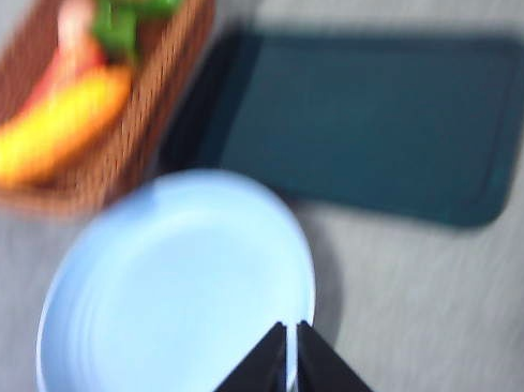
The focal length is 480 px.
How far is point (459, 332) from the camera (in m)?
0.28
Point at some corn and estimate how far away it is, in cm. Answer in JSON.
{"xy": [34, 145], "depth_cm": 39.3}
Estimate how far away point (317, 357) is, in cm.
9.7
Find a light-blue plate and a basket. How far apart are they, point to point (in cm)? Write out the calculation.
Light-blue plate: at (175, 282), depth ≈ 35.0 cm
Basket: at (110, 167), depth ≈ 33.5 cm
Offset across the image ≈ 9.1 cm
Depth offset = 35.0 − 33.5 = 1.5 cm
Total distance = √(offset across the image² + depth offset²) = √(9.1² + 1.5²) = 9.2 cm
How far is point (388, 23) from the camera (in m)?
0.40
